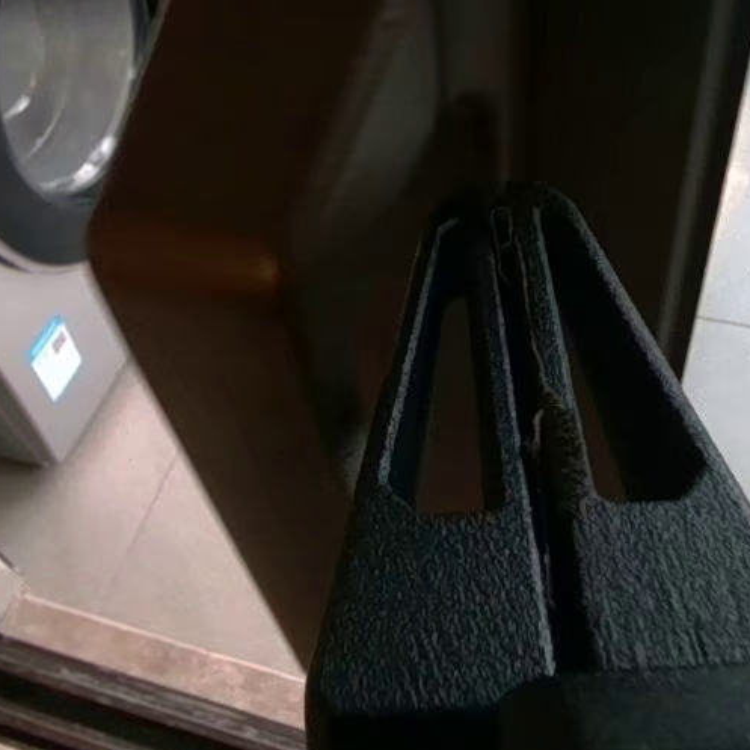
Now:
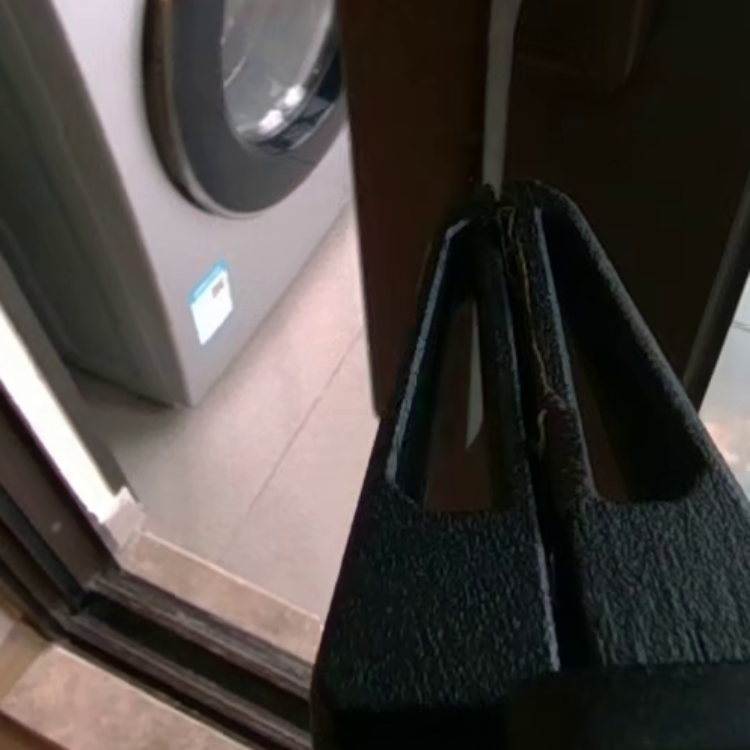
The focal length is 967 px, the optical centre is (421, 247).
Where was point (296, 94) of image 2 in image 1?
[109, 143]
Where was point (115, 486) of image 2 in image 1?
out of view
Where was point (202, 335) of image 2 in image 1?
[53, 391]
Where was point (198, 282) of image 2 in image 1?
[34, 340]
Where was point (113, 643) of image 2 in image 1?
[0, 711]
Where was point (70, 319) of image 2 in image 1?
out of view
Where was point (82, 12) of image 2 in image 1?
out of view
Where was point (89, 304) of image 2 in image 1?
out of view
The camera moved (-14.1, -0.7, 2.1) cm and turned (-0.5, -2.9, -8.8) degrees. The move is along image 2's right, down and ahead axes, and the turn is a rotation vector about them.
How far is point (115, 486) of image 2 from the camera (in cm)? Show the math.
Same point in image 1: out of view, so can't triangulate
Estimated depth ≈ 109.6 cm
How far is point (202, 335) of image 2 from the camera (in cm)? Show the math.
Same point in image 1: (53, 391)
Lens distortion: small
Without the rotation = (53, 391) rotated by (0.5, 2.9, 8.8) degrees = (92, 327)
Disparity in x = 92 − 202 = -110 px
Pixels from centre = 92 − 421 = -329 px
Depth = (focal length × move right − pixels from centre × move ahead) / disparity = (967 × (-14.1) − (-329) × 2.1) / (-110) = (-13634.7 − (-690.9)) / (-110) = -12943.8 / (-110) = 117.7 cm
